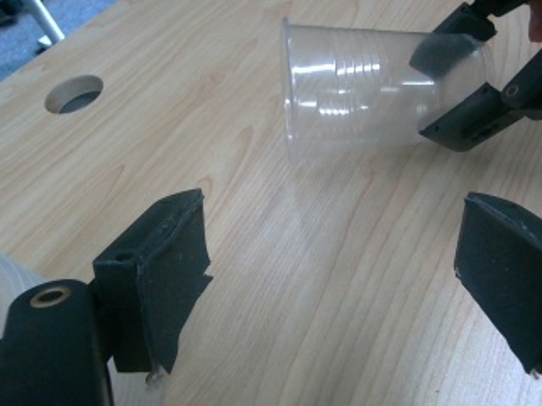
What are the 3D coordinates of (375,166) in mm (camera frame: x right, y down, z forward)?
(65, -23, 225)

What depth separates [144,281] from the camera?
7.1 cm

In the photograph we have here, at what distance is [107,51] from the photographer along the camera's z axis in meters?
0.355

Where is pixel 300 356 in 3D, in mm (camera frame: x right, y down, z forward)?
(14, 71, 170)

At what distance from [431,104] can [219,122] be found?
15.2 cm

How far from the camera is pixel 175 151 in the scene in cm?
26.3

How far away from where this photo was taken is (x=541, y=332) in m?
0.067

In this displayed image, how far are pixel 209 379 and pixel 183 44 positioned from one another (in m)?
0.287

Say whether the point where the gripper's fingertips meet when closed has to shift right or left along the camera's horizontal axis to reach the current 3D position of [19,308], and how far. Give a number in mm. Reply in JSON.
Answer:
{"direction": "left", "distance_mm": 62}

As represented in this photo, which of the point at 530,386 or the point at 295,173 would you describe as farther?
the point at 295,173

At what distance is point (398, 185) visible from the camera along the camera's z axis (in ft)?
0.705

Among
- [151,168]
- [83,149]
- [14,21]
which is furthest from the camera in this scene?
[14,21]

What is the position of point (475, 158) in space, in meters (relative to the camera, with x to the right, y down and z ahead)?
(0.126, -0.028, 0.217)

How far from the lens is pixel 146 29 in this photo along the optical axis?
369 millimetres

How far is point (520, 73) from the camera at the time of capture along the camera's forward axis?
137 millimetres

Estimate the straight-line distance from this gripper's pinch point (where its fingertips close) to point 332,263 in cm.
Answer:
8.6

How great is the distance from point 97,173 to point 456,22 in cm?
24.0

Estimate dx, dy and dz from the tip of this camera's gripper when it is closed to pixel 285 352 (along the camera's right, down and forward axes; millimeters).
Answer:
(-11, 63, 60)

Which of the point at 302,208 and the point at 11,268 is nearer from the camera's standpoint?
the point at 11,268

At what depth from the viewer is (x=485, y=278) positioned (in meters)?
0.085

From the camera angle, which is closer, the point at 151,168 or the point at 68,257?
the point at 68,257

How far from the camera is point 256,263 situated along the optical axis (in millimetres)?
202

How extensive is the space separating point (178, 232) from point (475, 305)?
0.151 metres

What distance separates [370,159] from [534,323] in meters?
0.169

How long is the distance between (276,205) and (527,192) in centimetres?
14.4

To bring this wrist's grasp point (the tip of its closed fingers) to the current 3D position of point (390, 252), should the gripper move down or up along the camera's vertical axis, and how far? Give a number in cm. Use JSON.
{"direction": "down", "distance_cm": 1.9}

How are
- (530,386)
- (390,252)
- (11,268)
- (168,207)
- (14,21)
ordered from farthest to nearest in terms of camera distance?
(14,21), (390,252), (530,386), (11,268), (168,207)
